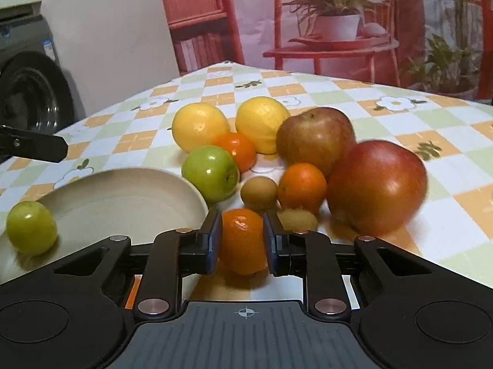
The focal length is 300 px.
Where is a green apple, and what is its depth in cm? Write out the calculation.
Position in the image: (210, 173)
Endpoints: (193, 150), (232, 194)
Span in pixels = √((232 - 193)² + (194 - 150)²) = 59 px
Real span ≈ 4.7 cm
Depth = focal length × real span / span in pixels = 300 × 4.7 / 59 = 23.9 cm
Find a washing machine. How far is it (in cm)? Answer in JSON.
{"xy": [10, 83], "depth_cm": 85.1}
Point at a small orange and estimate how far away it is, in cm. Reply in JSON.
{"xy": [241, 240], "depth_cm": 13.4}
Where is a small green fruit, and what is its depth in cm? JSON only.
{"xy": [31, 226], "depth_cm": 18.6}
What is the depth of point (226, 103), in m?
0.455
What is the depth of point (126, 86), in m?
1.269
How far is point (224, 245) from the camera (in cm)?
13.7
